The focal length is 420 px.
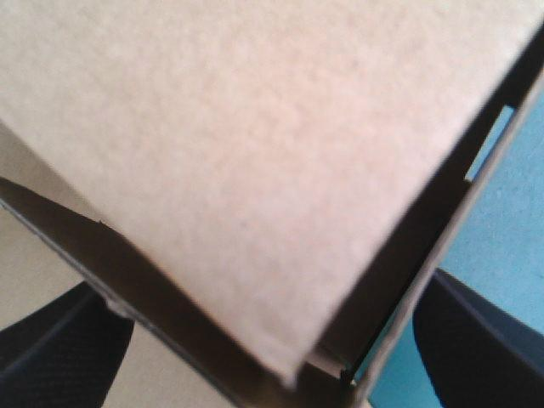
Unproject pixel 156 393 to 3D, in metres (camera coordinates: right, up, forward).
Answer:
(-0.070, -0.129, 0.260)

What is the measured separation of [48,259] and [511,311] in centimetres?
30.0

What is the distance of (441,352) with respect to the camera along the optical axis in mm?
105

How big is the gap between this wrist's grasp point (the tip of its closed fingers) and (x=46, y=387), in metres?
0.062

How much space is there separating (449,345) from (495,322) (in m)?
0.016

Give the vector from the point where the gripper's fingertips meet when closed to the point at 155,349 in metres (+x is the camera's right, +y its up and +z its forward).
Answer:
(-0.075, -0.073, 0.146)

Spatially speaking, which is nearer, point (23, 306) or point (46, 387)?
point (46, 387)

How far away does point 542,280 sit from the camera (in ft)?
0.757

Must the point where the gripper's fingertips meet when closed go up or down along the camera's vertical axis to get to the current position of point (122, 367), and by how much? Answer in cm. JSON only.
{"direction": "down", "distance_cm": 8.5}

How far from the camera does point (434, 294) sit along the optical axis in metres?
0.108

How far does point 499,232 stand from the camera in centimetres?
24.2

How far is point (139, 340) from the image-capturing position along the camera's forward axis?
0.894 feet

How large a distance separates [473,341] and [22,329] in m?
0.092

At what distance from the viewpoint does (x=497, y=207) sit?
0.246 m

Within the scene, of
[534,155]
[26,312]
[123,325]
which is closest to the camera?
[123,325]

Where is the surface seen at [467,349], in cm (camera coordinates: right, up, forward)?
(4.3, -3.7, 9.4)

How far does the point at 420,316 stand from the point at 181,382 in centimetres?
19.0

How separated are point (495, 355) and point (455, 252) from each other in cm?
17.4

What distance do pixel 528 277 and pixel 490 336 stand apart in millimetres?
178

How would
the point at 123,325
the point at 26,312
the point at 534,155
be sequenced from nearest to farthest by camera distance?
the point at 123,325 < the point at 534,155 < the point at 26,312

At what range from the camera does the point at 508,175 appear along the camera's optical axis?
25.0 cm

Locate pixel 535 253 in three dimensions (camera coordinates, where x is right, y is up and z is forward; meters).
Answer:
(0.147, -0.039, 0.235)

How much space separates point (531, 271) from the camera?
23.3 cm

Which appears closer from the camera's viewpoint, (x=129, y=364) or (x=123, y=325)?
(x=123, y=325)

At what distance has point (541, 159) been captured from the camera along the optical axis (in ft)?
0.813

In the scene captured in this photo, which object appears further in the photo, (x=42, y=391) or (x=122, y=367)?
(x=122, y=367)

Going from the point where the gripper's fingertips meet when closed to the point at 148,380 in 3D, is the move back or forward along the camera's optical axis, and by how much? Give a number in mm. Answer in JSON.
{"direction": "forward", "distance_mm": 141}
